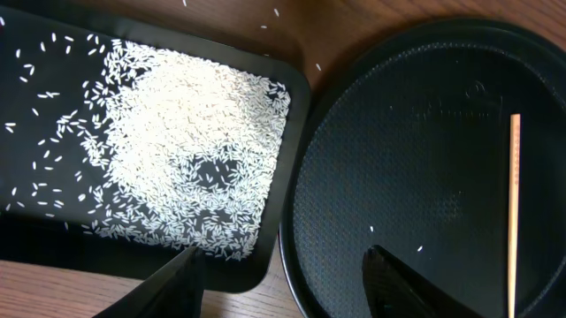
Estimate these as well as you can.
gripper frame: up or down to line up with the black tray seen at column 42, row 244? Down
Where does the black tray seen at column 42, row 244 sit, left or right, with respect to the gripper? Left
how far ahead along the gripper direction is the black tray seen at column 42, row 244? 10.2 centimeters
